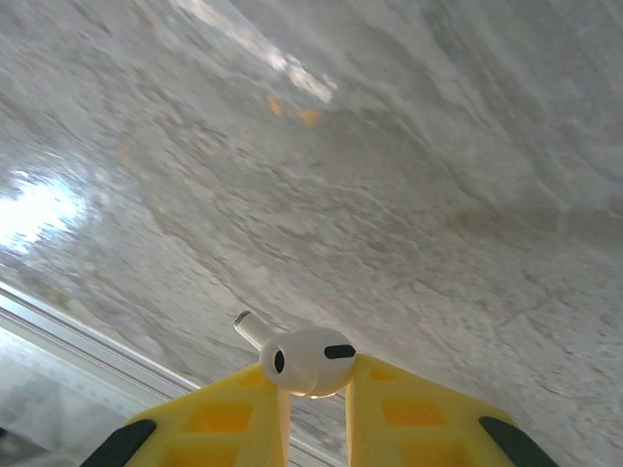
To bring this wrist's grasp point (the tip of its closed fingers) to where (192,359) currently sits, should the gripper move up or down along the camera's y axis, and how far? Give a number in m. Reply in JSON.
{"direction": "down", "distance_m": 0.027}

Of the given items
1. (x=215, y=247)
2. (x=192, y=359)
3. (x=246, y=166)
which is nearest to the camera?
(x=246, y=166)

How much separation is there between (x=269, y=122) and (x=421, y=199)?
37mm

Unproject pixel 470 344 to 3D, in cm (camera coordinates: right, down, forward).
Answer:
(4.7, 3.3, 11.2)

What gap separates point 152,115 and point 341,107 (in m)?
0.047

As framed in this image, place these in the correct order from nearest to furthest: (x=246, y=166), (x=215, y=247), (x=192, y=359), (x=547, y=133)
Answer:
(x=547, y=133) → (x=246, y=166) → (x=215, y=247) → (x=192, y=359)

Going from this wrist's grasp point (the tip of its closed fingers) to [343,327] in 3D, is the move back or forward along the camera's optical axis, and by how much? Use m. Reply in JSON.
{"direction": "forward", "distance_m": 0.033}

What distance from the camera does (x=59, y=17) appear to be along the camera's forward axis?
81mm

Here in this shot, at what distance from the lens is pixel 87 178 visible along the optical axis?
0.115 meters

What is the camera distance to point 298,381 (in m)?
0.078

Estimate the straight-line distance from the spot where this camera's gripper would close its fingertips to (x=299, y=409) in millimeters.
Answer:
107

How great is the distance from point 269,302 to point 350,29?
3.55 inches

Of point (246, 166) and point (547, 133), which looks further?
point (246, 166)

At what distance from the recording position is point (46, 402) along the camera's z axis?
0.390 m

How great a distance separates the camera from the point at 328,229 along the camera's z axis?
98 millimetres

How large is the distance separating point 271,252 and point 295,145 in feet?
0.125

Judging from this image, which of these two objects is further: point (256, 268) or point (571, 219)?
point (256, 268)

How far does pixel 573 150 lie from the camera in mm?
67

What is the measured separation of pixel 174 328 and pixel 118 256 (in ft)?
0.147

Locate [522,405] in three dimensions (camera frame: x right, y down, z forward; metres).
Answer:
(0.070, 0.057, 0.125)

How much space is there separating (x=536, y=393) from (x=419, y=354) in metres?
0.038

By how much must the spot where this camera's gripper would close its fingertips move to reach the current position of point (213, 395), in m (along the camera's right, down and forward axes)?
(-0.020, -0.004, -0.021)

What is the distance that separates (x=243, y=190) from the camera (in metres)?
0.098

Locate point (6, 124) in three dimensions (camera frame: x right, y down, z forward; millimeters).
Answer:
(-90, -32, 110)

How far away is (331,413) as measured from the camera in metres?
0.178

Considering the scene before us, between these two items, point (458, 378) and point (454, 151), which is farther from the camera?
point (458, 378)

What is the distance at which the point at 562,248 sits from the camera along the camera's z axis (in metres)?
0.081
